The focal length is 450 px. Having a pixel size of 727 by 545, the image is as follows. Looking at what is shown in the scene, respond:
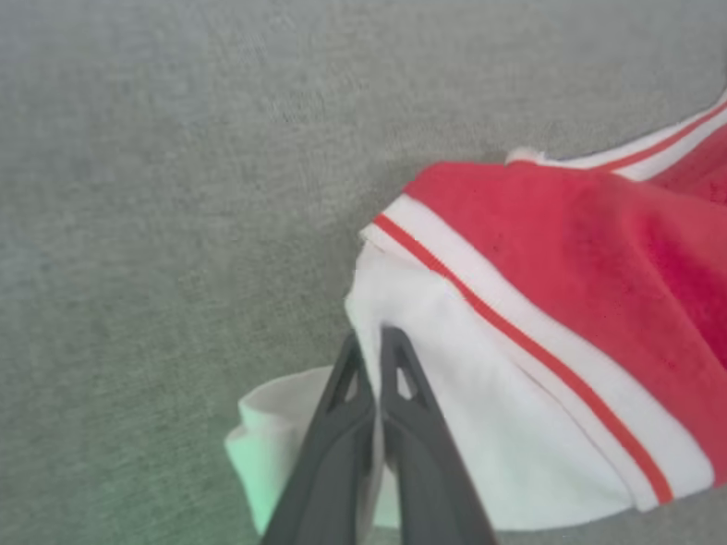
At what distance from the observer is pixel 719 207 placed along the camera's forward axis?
15.3cm

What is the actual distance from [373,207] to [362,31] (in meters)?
0.073

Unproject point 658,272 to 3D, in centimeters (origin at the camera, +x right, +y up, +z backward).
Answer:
(9.6, 0.0, -14.3)

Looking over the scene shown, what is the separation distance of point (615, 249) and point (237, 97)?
5.36 inches

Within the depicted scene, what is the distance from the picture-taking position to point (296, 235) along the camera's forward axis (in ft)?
0.484

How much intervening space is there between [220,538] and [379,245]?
3.62 inches

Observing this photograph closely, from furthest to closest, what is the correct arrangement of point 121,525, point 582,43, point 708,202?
point 582,43 → point 708,202 → point 121,525

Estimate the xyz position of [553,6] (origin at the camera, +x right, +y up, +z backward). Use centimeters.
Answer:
(8.5, 11.9, -19.4)

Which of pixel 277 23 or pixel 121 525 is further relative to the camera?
pixel 277 23

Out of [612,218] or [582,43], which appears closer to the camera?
[612,218]

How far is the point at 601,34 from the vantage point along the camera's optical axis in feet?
0.640

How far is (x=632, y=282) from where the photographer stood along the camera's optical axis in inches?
5.51

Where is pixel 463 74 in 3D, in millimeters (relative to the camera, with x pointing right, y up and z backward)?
(39, 78, -176)

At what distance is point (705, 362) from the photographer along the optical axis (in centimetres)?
13.6

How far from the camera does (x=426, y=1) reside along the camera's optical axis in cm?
18.2

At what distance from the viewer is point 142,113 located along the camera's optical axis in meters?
0.150

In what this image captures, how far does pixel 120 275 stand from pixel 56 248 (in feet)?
0.068

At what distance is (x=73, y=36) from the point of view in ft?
0.503

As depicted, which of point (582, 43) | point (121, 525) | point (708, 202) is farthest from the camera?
point (582, 43)

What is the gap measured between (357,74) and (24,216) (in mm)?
118

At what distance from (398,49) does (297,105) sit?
0.156 feet

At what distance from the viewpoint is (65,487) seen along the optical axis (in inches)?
4.77
